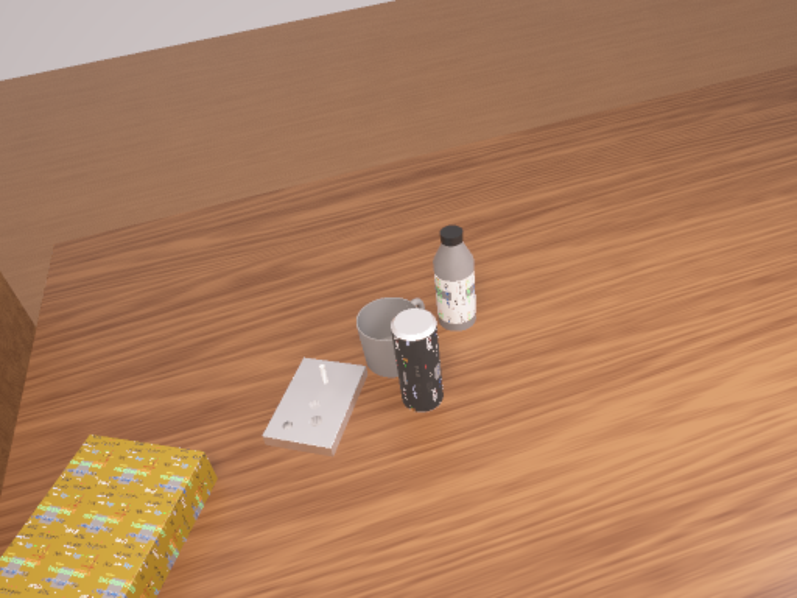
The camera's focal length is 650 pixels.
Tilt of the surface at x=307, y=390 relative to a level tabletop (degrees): 0
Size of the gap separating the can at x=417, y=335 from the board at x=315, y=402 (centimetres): 5.7
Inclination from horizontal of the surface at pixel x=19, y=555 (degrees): 0
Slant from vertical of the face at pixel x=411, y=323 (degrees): 90
